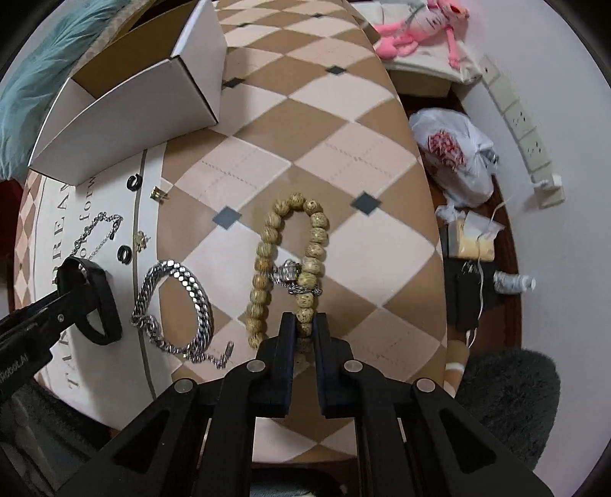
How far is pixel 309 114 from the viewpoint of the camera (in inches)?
5.47

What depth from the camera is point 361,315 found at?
127 millimetres

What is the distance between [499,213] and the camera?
0.500 meters

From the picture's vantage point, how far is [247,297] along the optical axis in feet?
0.428

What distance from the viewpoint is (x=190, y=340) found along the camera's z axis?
0.129 meters

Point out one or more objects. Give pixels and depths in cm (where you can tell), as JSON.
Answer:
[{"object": "pink plush toy", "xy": [416, 27]}, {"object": "checked table", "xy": [336, 161], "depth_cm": 13.5}, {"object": "chunky silver chain bracelet", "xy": [179, 306]}, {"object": "white plastic bag", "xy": [454, 156], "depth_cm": 40.6}, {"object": "wooden bead bracelet", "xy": [311, 265]}, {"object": "power strip", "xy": [523, 122]}]

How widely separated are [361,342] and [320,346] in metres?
0.047

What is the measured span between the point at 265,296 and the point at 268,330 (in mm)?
20

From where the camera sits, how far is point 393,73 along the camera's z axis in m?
0.448

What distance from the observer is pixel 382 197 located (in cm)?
13.2

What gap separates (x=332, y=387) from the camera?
0.067 metres

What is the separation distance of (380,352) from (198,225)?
134mm

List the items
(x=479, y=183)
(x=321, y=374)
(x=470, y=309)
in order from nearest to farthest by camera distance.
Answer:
1. (x=321, y=374)
2. (x=479, y=183)
3. (x=470, y=309)

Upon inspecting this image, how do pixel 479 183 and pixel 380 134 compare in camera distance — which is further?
pixel 479 183

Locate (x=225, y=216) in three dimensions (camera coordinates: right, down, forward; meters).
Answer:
(-0.047, -0.027, 0.135)

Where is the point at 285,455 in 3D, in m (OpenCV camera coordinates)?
(-0.013, 0.133, 0.120)

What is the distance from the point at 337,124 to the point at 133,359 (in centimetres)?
22.1

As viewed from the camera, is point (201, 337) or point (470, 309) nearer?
point (201, 337)
